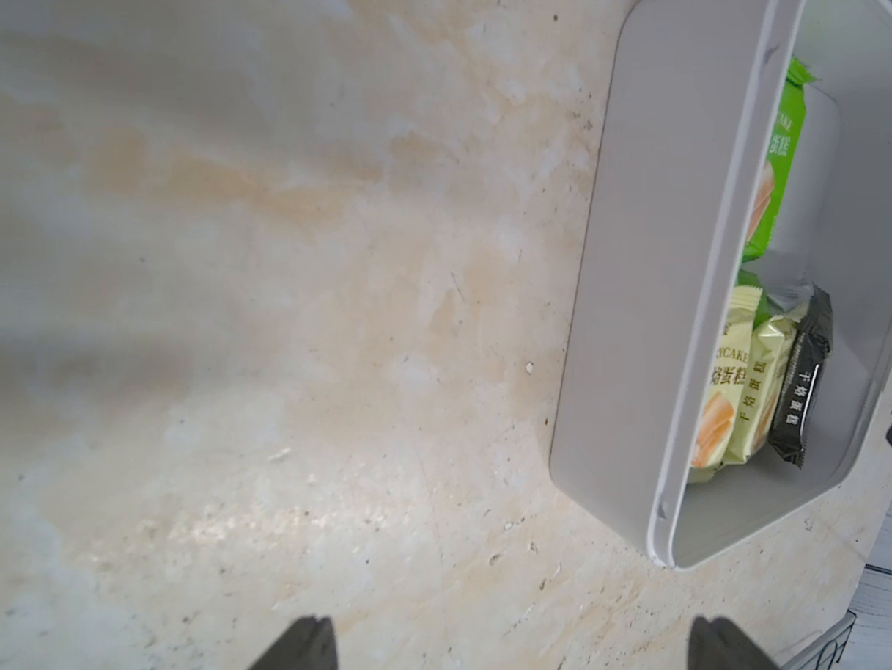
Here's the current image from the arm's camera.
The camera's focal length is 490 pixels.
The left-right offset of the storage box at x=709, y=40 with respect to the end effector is 61 mm to the right.
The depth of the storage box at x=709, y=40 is 139 mm.
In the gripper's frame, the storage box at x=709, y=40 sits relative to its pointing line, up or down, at 97 mm up.
